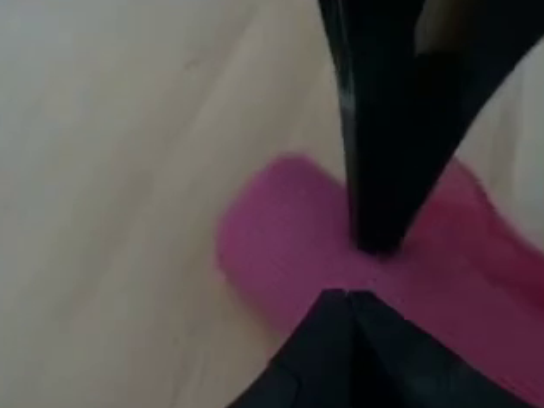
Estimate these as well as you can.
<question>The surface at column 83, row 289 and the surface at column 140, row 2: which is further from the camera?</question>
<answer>Probably the surface at column 140, row 2.</answer>
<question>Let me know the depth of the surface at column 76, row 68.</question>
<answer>26.9 cm from the camera.</answer>
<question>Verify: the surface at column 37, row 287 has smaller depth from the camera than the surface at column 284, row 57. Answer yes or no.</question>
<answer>yes</answer>
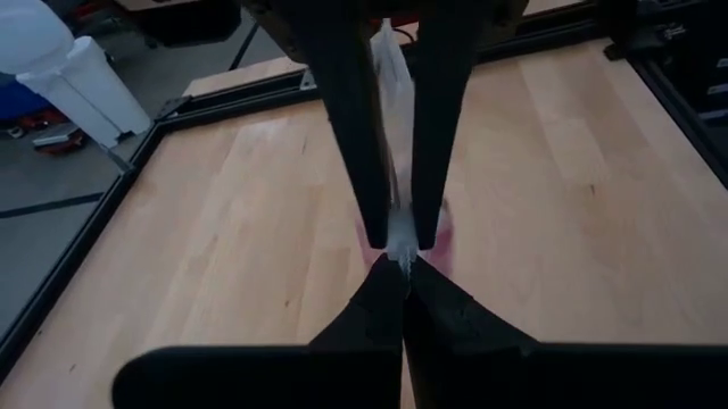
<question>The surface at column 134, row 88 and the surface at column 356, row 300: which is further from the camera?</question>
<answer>Probably the surface at column 134, row 88.</answer>
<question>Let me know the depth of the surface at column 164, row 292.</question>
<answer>41.7 cm from the camera.</answer>
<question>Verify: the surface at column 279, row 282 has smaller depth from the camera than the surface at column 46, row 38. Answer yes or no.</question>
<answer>yes</answer>
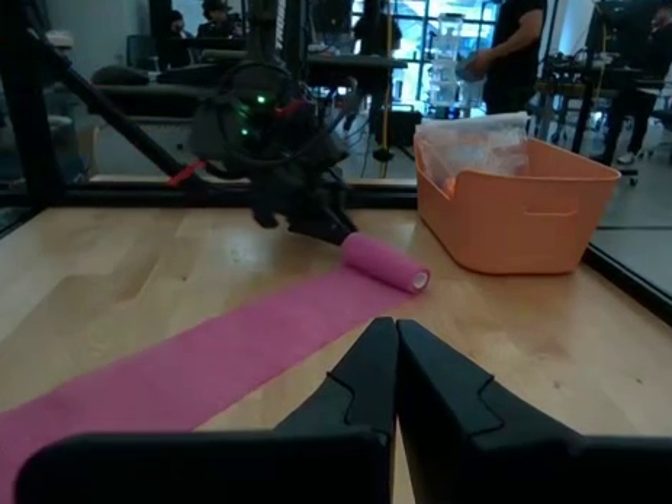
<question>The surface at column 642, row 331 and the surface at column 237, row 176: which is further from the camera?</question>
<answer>Probably the surface at column 237, row 176.</answer>
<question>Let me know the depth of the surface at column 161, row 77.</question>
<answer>114.0 cm from the camera.</answer>
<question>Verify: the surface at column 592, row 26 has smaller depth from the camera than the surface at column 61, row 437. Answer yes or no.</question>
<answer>no</answer>
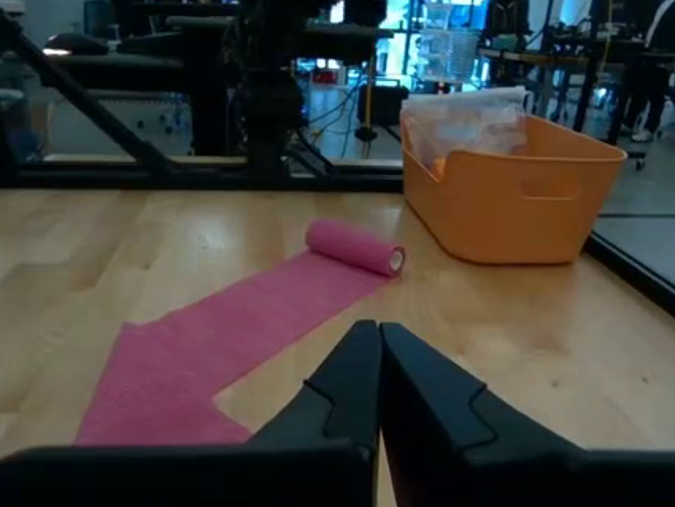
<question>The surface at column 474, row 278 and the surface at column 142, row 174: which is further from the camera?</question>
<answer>Probably the surface at column 142, row 174.</answer>
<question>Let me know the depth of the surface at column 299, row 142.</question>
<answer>76.5 cm from the camera.</answer>
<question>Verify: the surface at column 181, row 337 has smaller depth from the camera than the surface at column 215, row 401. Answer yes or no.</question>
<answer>no</answer>
